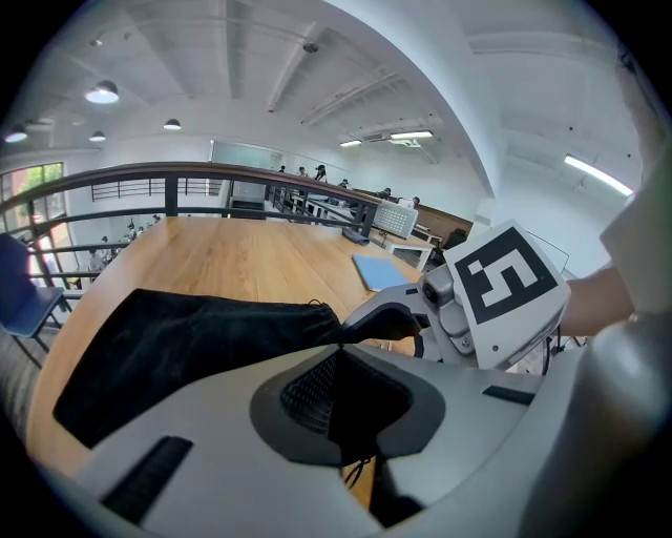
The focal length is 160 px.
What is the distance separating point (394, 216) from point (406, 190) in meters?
3.860

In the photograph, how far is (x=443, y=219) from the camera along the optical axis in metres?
3.645

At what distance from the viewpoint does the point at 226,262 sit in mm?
334

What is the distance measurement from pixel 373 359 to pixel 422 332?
0.215ft

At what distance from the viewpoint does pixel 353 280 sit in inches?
16.70

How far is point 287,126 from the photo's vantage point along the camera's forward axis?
4.082 m

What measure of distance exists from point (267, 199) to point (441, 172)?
540.6 centimetres

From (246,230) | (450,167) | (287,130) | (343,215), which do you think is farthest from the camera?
(287,130)

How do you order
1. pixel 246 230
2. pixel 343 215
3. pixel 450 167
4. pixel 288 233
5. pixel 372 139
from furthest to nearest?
pixel 372 139, pixel 450 167, pixel 343 215, pixel 288 233, pixel 246 230

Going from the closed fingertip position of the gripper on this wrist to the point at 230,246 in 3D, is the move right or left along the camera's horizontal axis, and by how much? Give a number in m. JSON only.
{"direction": "left", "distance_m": 0.311}

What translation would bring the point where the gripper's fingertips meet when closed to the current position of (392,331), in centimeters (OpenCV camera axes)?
(5.5, 2.1, 5.9)

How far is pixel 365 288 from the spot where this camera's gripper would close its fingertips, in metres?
0.298

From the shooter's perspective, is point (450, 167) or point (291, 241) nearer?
point (291, 241)

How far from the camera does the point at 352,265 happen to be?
1.670 ft

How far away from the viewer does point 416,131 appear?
2.654 metres

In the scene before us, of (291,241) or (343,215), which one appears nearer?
(291,241)

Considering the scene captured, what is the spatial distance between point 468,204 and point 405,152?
8.012 ft

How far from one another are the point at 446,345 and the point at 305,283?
0.298m

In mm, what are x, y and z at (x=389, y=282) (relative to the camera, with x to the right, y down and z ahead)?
(150, 44, 440)

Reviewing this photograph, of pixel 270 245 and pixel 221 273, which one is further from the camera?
pixel 270 245

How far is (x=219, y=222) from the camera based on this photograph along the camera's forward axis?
21.63 inches

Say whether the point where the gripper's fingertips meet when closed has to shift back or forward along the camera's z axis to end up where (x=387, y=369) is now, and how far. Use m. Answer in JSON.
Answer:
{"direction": "back", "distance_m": 0.040}

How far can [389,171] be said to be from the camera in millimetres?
4565

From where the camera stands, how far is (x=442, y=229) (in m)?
3.704

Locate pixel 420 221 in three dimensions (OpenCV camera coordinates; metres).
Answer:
(2.410, -1.310, 4.167)

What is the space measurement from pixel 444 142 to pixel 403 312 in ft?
15.778

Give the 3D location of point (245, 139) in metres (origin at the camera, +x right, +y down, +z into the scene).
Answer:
(-2.891, -4.047, 3.819)
